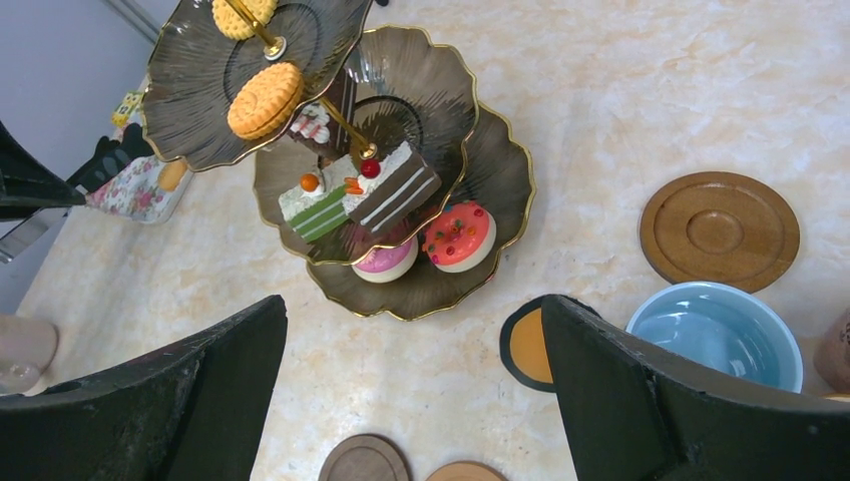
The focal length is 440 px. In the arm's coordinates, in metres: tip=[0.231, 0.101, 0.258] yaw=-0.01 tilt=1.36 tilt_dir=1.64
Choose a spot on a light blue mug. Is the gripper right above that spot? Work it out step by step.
Light blue mug: at (701, 320)
Spot straight below the gripper: (522, 399)
Gap right in the picture ~ 0.139 m
Gap up in the picture ~ 0.046 m
Picture right, in the arm's axes = (cos(yaw), sin(yaw)) = (cos(-0.01), sin(-0.01)) = (1.000, -0.010)
Picture up, in the arm's axes = (-sin(yaw), cos(yaw)) = (0.010, 1.000)
Move = gap right * picture right + gap up * picture up = 0.139 * (1.000, -0.010) + 0.046 * (0.010, 1.000) = (0.139, 0.045) m
Target = tip + move = (0.231, 0.101) + (0.139, 0.045) = (0.370, 0.146) m
Distance to move = sqrt(0.139**2 + 0.045**2) = 0.146 m
Lined up (within 0.02 m)? 0.146 >= 0.02, so no
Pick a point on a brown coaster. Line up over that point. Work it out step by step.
Brown coaster: at (718, 222)
Spot straight below the gripper: (522, 399)
Gap right in the picture ~ 0.174 m
Gap up in the picture ~ 0.128 m
Picture right, in the arm's axes = (cos(yaw), sin(yaw)) = (cos(-0.01), sin(-0.01)) = (1.000, -0.010)
Picture up, in the arm's axes = (-sin(yaw), cos(yaw)) = (0.010, 1.000)
Move = gap right * picture right + gap up * picture up = 0.174 * (1.000, -0.010) + 0.128 * (0.010, 1.000) = (0.175, 0.126) m
Target = tip + move = (0.231, 0.101) + (0.175, 0.126) = (0.406, 0.227) m
Distance to move = sqrt(0.175**2 + 0.126**2) = 0.216 m
Lined up to begin with (within 0.02 m)? 0.216 >= 0.02, so no
